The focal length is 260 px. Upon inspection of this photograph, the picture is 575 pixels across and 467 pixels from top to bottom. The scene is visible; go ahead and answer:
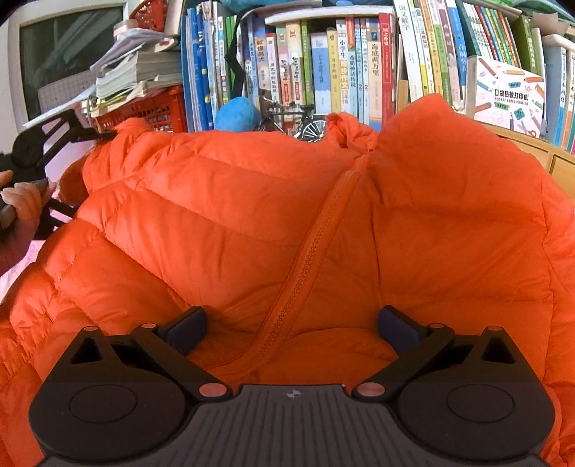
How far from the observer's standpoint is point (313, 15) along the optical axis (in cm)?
28.7

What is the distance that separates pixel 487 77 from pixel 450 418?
15.03 inches

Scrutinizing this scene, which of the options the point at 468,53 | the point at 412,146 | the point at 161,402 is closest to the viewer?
the point at 161,402

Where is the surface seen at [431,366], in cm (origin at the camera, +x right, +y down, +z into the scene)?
(4.1, 3.6, 6.7)

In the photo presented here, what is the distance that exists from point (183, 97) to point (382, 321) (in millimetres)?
477

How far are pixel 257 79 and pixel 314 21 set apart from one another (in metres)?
0.139

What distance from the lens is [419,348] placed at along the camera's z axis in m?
0.073

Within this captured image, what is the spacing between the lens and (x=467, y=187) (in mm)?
138

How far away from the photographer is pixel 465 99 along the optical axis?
0.305 meters

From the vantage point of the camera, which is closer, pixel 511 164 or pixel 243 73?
pixel 511 164

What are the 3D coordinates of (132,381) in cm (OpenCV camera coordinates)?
(-4.0, 3.4, 5.1)

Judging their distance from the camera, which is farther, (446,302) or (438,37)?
(438,37)

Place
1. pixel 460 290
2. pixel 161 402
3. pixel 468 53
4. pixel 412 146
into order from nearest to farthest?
pixel 161 402
pixel 460 290
pixel 412 146
pixel 468 53

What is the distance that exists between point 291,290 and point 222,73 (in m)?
0.406

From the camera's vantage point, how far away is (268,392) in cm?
5.5

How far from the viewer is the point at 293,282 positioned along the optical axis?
0.143 m

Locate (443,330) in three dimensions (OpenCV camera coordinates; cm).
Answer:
(5.4, 3.1, 8.3)

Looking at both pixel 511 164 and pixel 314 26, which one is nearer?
pixel 511 164

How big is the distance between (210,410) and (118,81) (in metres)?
0.563

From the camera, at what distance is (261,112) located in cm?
39.9

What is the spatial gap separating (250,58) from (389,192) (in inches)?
14.10

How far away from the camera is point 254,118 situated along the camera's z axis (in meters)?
0.383

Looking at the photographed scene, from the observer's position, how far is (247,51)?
349 millimetres
